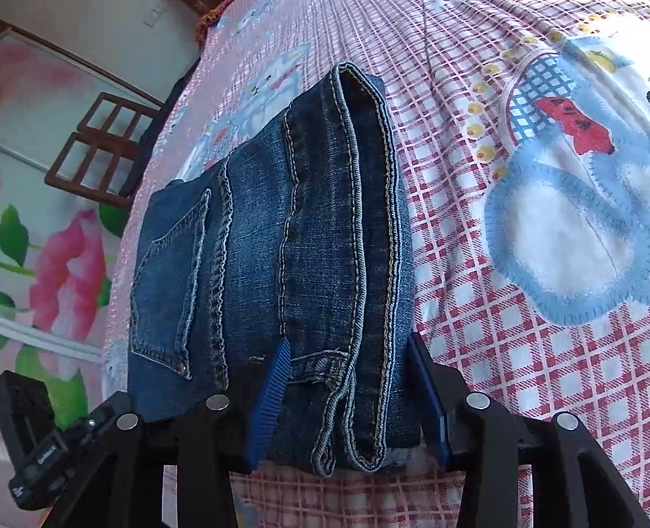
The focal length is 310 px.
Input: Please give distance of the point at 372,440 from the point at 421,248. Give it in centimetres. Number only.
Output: 8.0
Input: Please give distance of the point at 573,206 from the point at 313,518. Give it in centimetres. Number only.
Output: 18.3
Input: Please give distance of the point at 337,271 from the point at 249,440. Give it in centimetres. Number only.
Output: 6.8
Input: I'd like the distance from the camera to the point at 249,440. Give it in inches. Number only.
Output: 2.6
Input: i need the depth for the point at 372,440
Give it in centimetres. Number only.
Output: 9.2
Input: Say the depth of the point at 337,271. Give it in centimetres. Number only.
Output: 11.6
